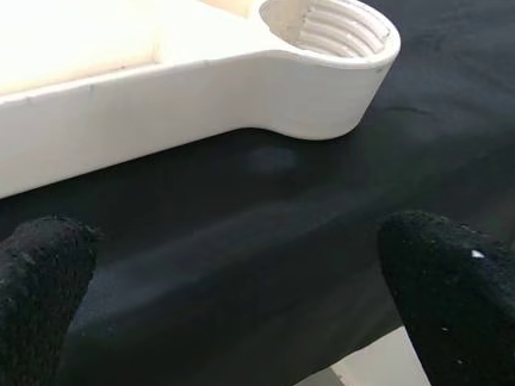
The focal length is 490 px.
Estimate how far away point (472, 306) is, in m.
0.070
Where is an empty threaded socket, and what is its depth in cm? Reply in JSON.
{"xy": [327, 25], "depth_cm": 20.1}
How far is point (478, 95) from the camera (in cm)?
23.5
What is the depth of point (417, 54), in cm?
25.5
